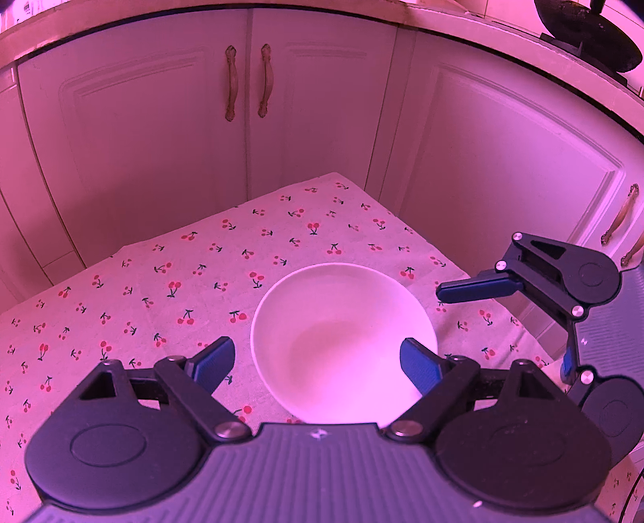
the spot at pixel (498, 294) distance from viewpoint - 16.7 centimeters
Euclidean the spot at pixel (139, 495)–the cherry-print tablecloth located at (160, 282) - 24.1 centimeters
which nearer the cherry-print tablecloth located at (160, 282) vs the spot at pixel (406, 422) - The spot at pixel (406, 422)
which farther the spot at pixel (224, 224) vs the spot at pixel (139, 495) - The spot at pixel (224, 224)
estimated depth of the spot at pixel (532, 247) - 15.9 centimeters
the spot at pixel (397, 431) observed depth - 5.6 centimeters
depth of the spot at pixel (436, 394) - 7.5 centimeters
